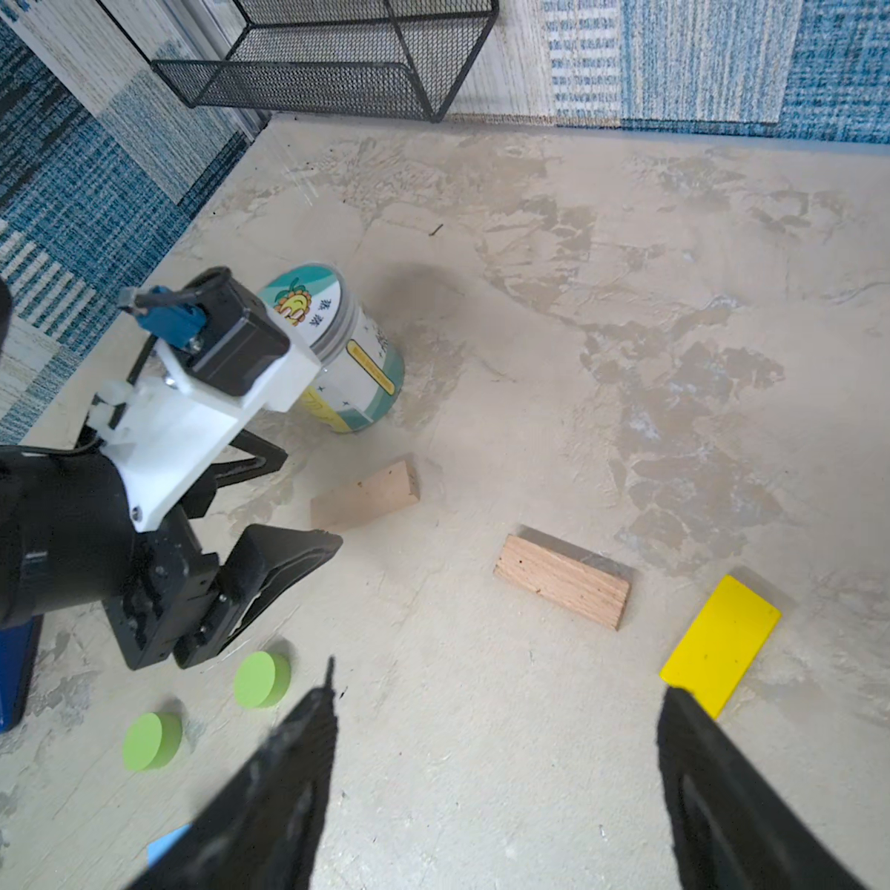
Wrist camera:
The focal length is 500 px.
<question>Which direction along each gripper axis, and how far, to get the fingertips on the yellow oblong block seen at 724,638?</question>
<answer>115 mm right, 106 mm down, 117 mm forward</answer>
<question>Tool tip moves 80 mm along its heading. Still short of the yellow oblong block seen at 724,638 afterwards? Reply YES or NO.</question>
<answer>YES</answer>
